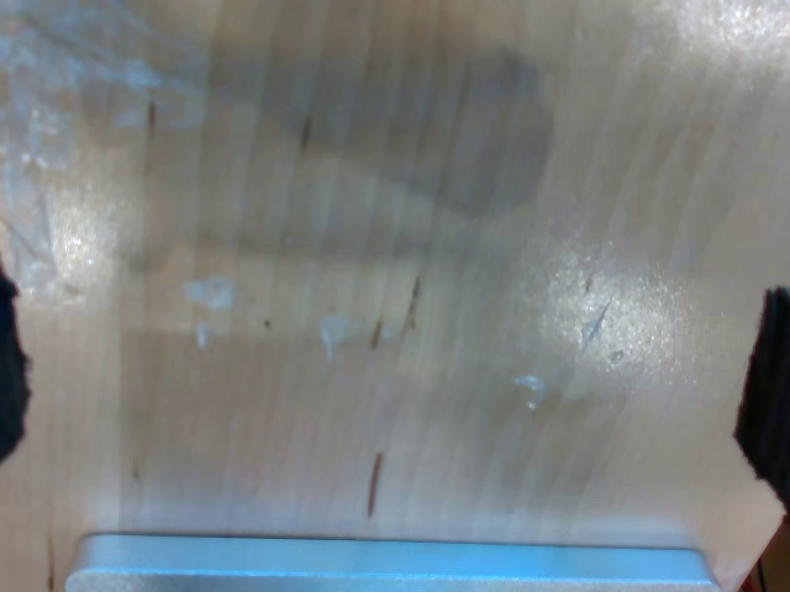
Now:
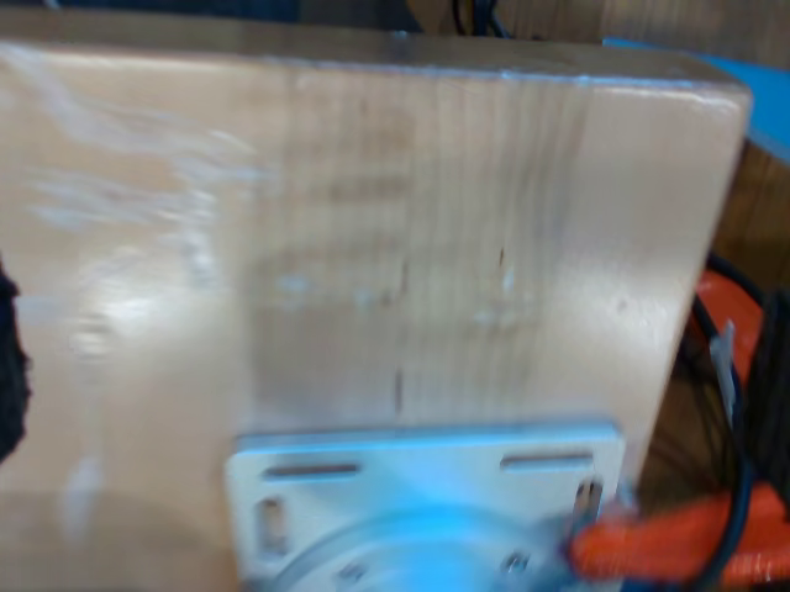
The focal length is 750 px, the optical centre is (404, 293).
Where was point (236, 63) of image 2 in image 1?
out of view
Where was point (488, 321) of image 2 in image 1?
[543, 389]
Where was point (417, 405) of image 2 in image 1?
[403, 507]
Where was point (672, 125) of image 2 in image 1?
out of view
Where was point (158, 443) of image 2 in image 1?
out of view
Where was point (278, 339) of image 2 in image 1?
[175, 388]
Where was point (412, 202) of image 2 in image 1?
[451, 171]
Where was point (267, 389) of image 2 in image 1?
[150, 465]
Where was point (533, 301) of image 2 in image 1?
[625, 365]
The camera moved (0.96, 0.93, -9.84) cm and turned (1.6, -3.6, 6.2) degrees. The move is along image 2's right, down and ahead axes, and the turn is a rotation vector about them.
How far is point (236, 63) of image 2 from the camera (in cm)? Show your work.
Same point in image 1: out of view, so can't triangulate
Depth by eye ≈ 18.5 cm
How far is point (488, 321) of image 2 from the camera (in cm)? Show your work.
Same point in image 1: (543, 389)
Lens distortion: small
With the camera's turn undone = (543, 389) rotated by (-1.6, 3.6, -6.2) degrees = (604, 393)
Disparity in x = 604 - 488 = 116 px
Pixels from centre = 604 - 404 = 200 px
Depth = (focal length · move right - pixels from centre · move ahead) / disparity = (750 · 0.96 - 200 · (-9.84)) / 116 = (720 - (-1968)) / 116 = 2688 / 116 = 23.2 cm
